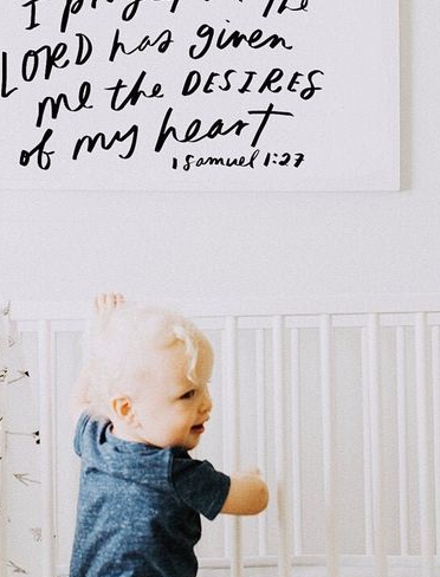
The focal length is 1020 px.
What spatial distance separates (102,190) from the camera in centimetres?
212

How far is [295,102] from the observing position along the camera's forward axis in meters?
2.14

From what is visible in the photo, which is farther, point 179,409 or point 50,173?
point 50,173

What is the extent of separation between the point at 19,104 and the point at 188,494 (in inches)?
45.4

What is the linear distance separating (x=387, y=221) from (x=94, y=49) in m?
0.72

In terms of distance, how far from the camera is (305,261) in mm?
2138

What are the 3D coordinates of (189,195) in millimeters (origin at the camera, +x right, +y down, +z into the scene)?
(-64, -195, 2136)

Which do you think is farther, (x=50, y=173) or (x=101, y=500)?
(x=50, y=173)

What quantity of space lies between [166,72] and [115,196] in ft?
0.93

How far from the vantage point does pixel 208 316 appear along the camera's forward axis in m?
1.42

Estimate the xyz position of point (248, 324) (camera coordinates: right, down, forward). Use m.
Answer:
(0.06, 0.08, 2.14)

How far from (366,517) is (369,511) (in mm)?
40

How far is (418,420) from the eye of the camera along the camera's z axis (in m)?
1.42

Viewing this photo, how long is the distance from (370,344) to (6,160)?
3.36ft

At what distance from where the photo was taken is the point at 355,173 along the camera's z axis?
84.1 inches

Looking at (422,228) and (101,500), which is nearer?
(101,500)

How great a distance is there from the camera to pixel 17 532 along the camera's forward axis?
5.67 ft

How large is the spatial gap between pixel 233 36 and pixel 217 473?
3.83 ft

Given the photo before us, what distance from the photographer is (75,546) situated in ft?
4.24

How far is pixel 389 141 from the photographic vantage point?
2.14 m

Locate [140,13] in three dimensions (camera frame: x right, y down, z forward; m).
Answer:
(-0.17, -0.58, 2.14)
